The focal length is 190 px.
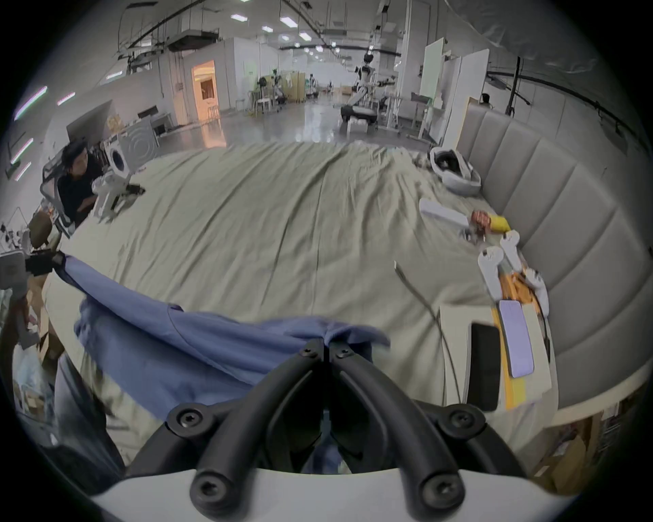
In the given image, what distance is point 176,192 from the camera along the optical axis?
1.653 feet

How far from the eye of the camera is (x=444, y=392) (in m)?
0.205

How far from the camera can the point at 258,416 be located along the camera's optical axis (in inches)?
1.84

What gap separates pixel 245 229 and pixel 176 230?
7.80 inches

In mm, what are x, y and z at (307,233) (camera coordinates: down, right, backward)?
(-57, -39, -391)

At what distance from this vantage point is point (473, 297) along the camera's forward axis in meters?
0.304

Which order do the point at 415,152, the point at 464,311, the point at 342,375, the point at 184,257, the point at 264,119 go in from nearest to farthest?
the point at 342,375
the point at 464,311
the point at 184,257
the point at 415,152
the point at 264,119

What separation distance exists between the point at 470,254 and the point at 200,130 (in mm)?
5841

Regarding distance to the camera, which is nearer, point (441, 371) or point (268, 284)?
point (441, 371)

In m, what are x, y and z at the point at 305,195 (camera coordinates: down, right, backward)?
(-0.172, -0.054, -0.482)

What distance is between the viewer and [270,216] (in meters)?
0.422

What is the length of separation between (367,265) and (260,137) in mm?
3281

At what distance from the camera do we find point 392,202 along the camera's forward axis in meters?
0.478

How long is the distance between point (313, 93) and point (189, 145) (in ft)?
14.719

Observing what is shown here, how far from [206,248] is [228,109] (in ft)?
23.700

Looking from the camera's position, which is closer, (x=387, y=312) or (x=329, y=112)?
(x=387, y=312)

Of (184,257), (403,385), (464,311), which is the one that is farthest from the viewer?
(184,257)

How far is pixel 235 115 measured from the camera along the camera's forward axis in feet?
14.344

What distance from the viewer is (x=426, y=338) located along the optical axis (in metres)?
0.260

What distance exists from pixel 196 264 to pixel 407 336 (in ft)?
1.309

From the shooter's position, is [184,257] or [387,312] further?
[184,257]

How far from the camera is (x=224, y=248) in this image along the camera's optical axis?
356mm

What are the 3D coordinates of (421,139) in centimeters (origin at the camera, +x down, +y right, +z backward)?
(-220.0, 170.9, -277.6)
